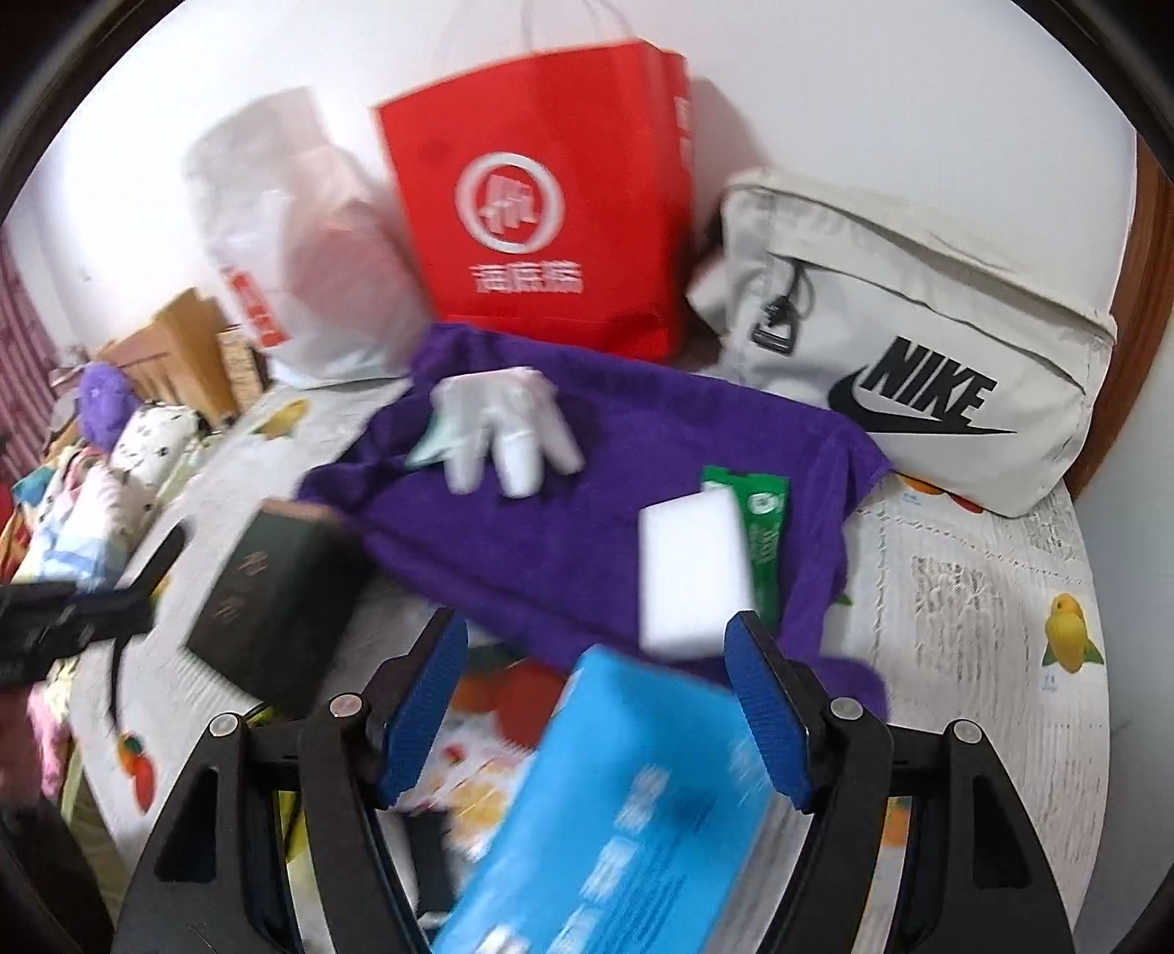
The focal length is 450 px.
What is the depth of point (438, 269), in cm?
35.2
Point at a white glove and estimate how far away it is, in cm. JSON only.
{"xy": [507, 409], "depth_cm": 26.5}
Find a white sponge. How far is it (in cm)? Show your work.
Pixel: (695, 564)
Edge pixels: (640, 573), (750, 572)
Size in pixels = √((750 - 640)² + (573 - 572)²) = 110 px
Real size ≈ 5.3 cm
Distance = focal length × real size / size in pixels = 450 × 5.3 / 110 = 21.7 cm
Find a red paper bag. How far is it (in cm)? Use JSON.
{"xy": [544, 173], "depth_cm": 25.7}
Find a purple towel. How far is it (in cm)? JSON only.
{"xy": [544, 571], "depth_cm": 25.6}
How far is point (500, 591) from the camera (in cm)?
25.1
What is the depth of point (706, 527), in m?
0.218
